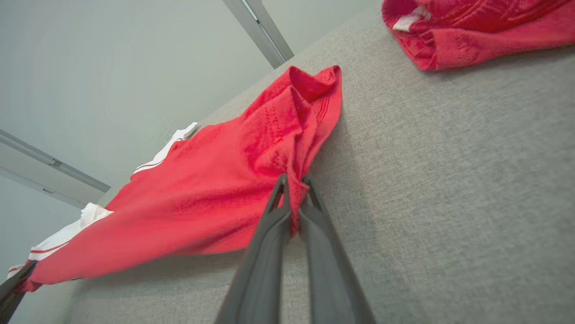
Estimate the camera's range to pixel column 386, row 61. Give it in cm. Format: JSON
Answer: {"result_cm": 18.7}
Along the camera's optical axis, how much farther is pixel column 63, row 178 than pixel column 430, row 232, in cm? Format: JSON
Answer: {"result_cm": 73.2}
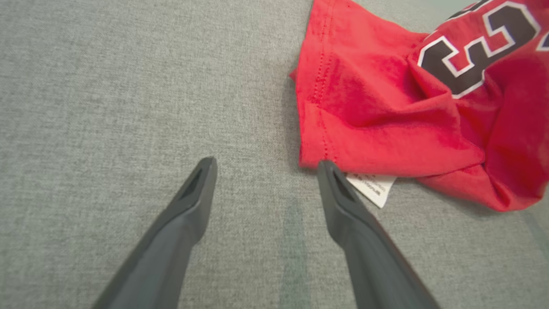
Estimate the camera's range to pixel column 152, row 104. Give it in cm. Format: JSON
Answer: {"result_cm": 11.3}
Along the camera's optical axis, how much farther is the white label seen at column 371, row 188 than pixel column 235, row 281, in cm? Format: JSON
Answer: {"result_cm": 4.1}
